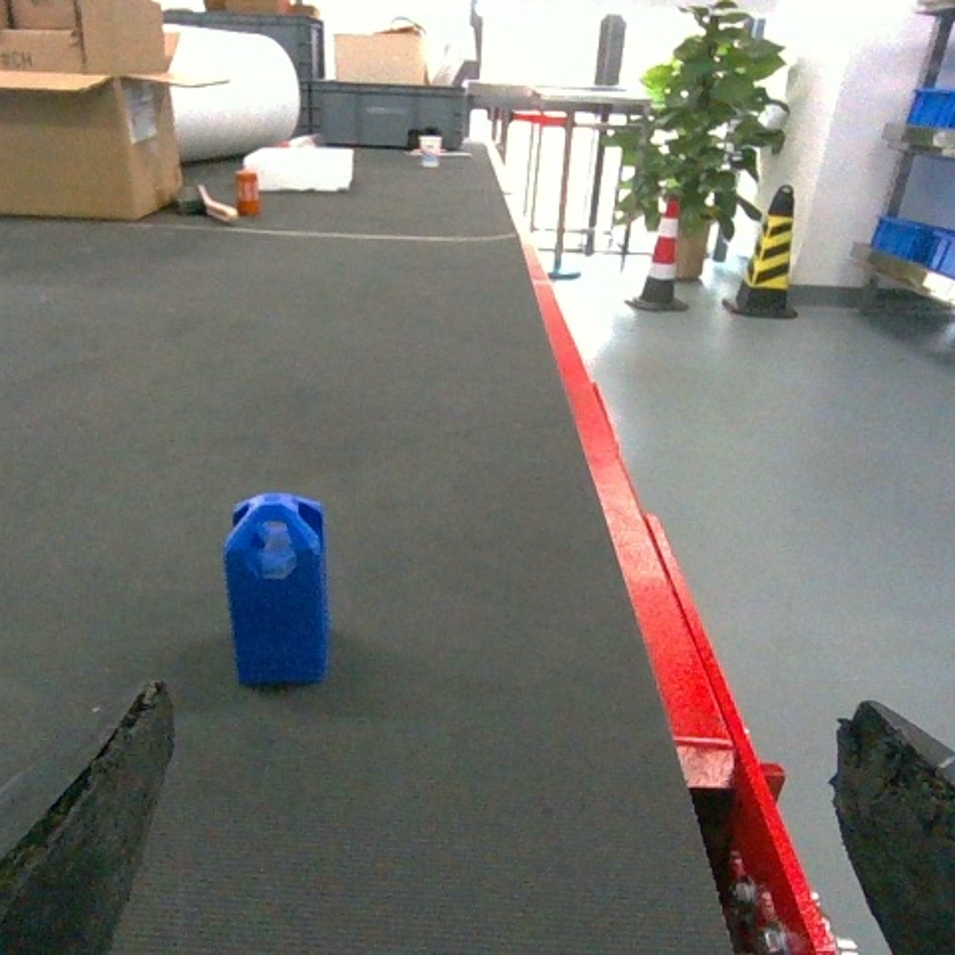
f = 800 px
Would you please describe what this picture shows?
A small blue block stands on a long dark work surface with a red edge, with cardboard boxes and grey bins at the far end and a plant, cones and shelves on the right, seen from between two dark gripper fingers.
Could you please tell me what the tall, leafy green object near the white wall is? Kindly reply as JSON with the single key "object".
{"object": "potted plant"}
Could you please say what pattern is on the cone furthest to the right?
It has black and yellow diagonal stripes.
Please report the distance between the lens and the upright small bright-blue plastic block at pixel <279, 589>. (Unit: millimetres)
The upright small bright-blue plastic block at pixel <279, 589> sits about 372 millimeters away.
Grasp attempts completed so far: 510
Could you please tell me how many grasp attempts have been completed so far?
510 grasp attempts
